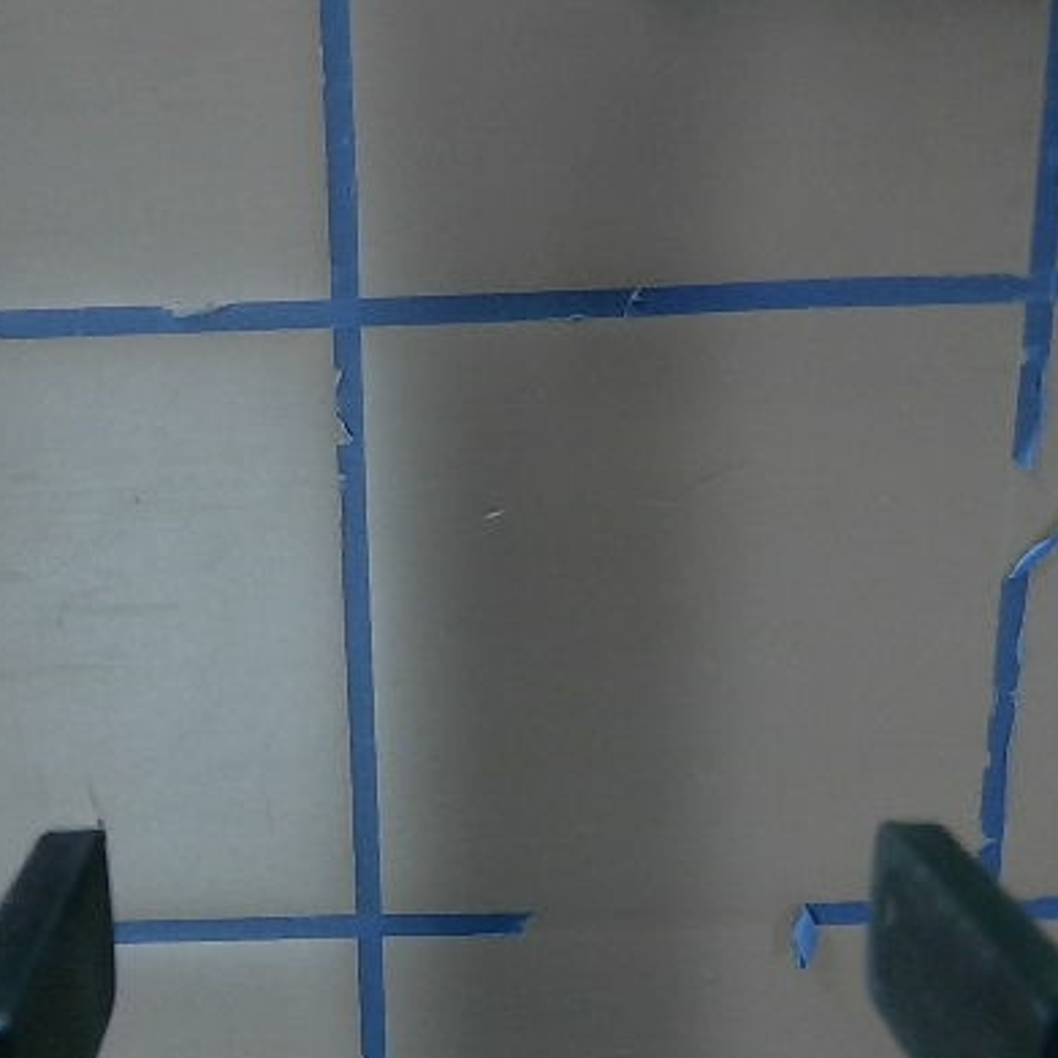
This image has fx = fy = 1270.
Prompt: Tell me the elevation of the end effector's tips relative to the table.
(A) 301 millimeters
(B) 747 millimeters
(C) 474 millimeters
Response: A

